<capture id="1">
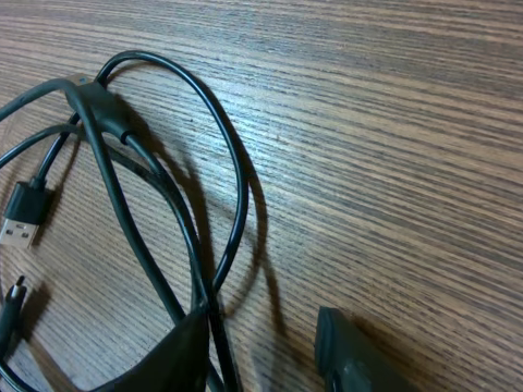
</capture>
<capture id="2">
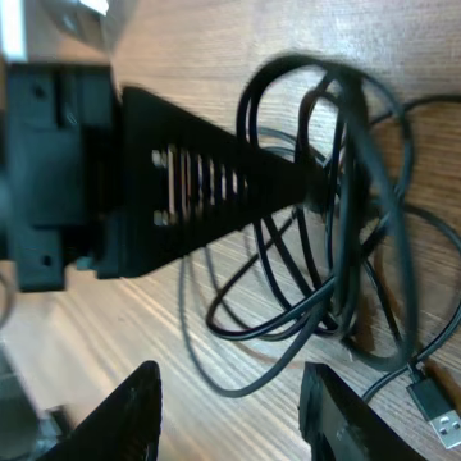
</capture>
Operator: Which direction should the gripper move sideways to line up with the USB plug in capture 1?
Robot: Left
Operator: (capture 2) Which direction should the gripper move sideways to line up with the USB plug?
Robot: Right
